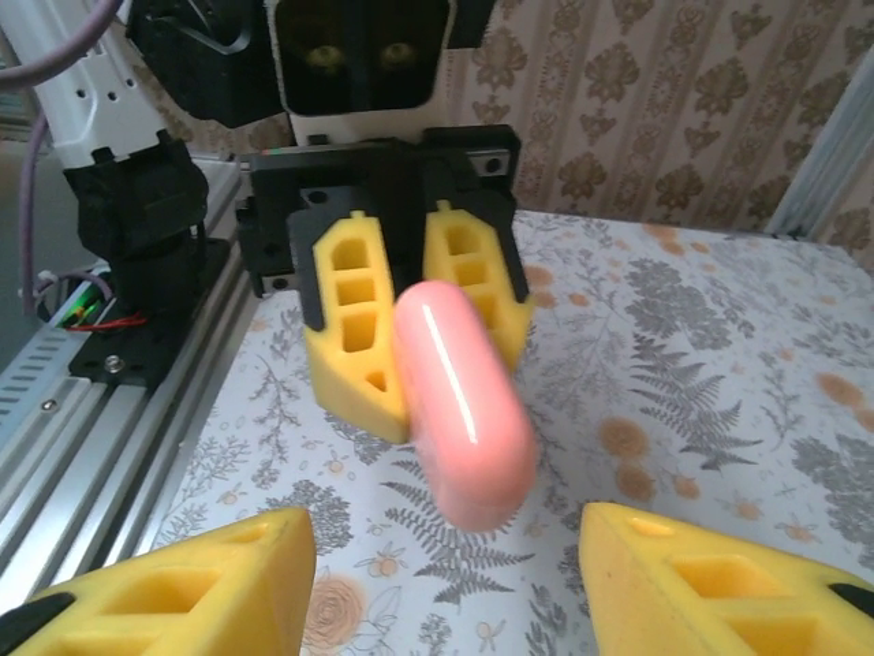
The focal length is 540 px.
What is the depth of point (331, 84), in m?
0.159
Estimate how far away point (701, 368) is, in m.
0.496
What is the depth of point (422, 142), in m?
0.189
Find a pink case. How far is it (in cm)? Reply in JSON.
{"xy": [471, 429], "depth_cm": 10.7}
